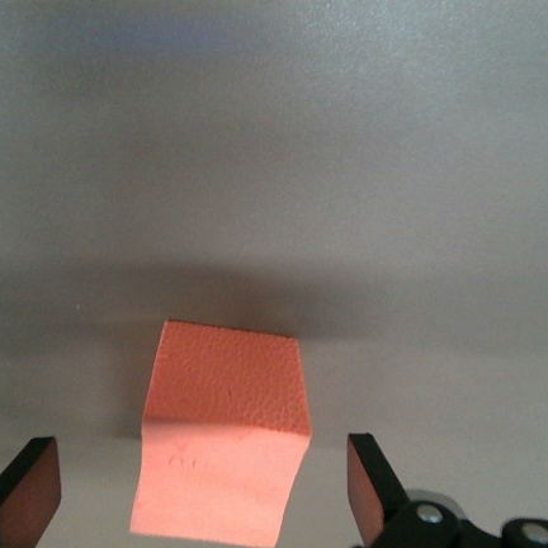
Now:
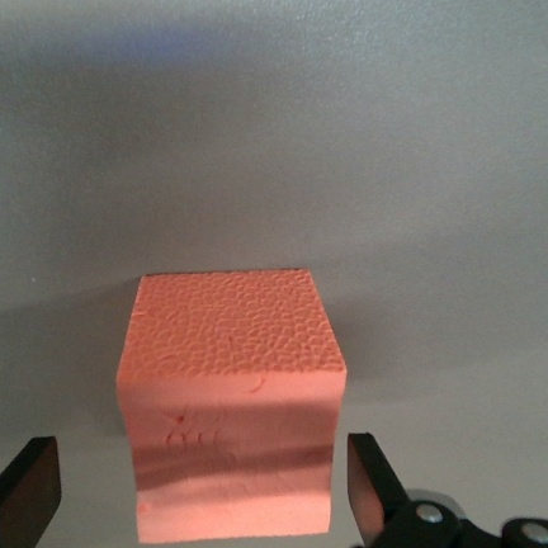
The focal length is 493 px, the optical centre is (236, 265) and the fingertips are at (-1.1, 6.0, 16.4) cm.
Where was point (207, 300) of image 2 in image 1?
[215, 353]
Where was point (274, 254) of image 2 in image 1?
[272, 322]
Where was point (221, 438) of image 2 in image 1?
[210, 466]
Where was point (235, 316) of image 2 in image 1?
[235, 373]
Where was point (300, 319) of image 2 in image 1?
[283, 384]
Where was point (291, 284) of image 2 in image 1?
[281, 351]
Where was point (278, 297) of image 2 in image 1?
[269, 361]
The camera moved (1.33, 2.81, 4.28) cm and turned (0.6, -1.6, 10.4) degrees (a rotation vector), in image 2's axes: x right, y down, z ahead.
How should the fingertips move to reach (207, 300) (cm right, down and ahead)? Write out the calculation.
Match in image 1: (215, 353)
Lens distortion: small
Without the rotation = (215, 353) rotated by (-0.6, 1.6, -10.4) degrees = (245, 359)
Parallax in y = 359 - 300 = 59 px
Pixels from centre = 359 - 265 = 94 px
Depth = (focal length × move down - pixels from centre × move ahead) / parallax = (493 × 2.81 - 94 × 4.28) / 59 = (1385.33 - 402.32) / 59 = 983.01 / 59 = 16.7 cm
Right of the camera = (x - centre x) × depth / focal length = (207 - 236) × 16.7 / 493 = -1.0 cm
Down from the camera = (y - centre y) × depth / focal length = (300 - 265) × 16.7 / 493 = 1.2 cm
From the fingertips = (right, down, depth) - fingertips = (-1.0, 1.2, 16.7) - (-1.1, 6.0, 16.4) = (0.1, -4.8, 0.3) cm
Between the fingers? no
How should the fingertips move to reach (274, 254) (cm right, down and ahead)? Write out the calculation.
Match in image 1: (272, 322)
Lens distortion: small
Without the rotation = (272, 322) rotated by (-0.6, 1.6, -10.4) degrees = (296, 319)
Parallax in y = 319 - 254 = 65 px
Pixels from centre = 319 - 265 = 54 px
Depth = (focal length × move down - pixels from centre × move ahead) / parallax = (493 × 2.81 - 54 × 4.28) / 65 = (1385.33 - 231.12) / 65 = 1154.21 / 65 = 17.8 cm
Right of the camera = (x - centre x) × depth / focal length = (274 - 236) × 17.8 / 493 = 1.4 cm
Down from the camera = (y - centre y) × depth / focal length = (254 - 265) × 17.8 / 493 = -0.4 cm
From the fingertips = (right, down, depth) - fingertips = (1.4, -0.4, 17.8) - (-1.1, 6.0, 16.4) = (2.5, -6.4, 1.4) cm
Between the fingers? no
